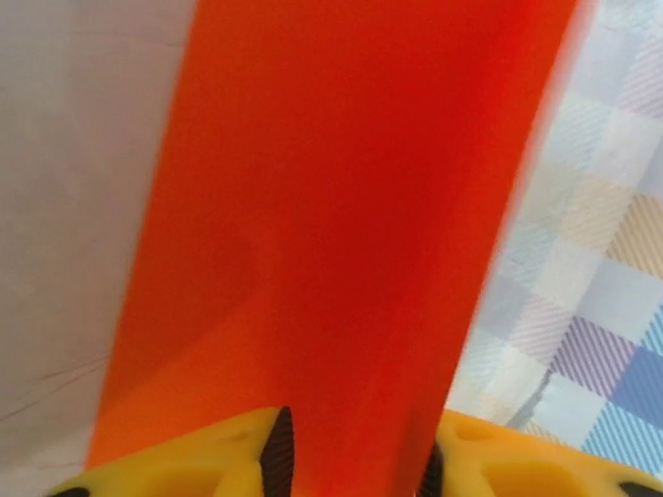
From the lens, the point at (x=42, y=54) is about 6.3 centimetres away.
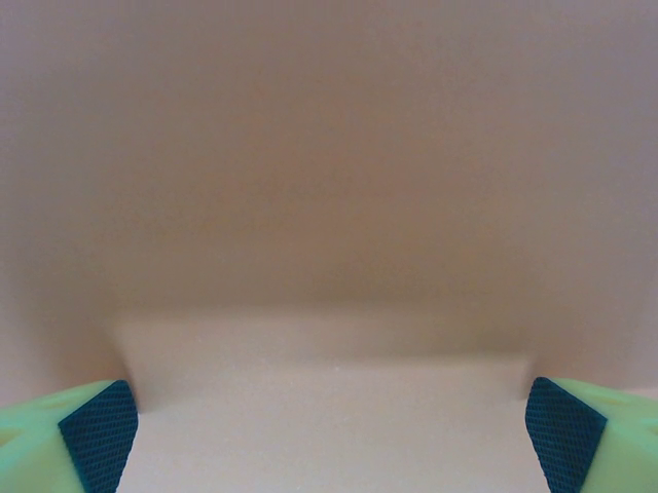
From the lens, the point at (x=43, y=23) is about 6.7 centimetres away.
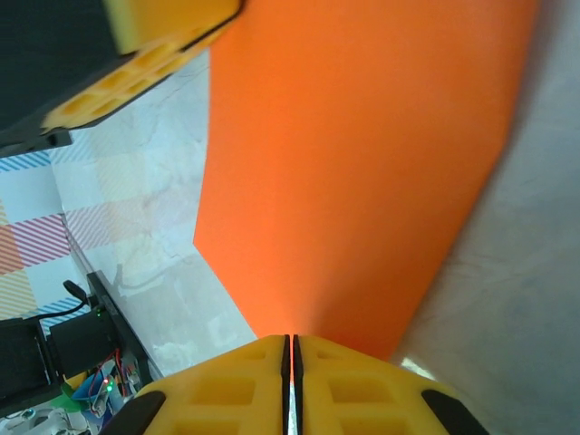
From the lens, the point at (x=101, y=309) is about 41.9 centimetres away.
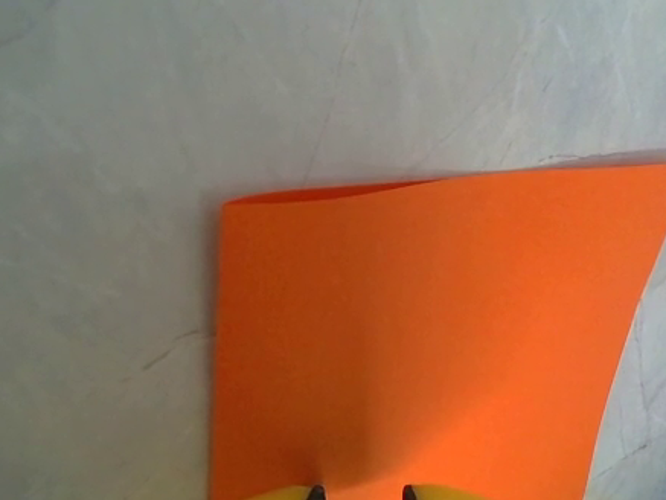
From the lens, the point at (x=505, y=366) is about 10.6 centimetres away.
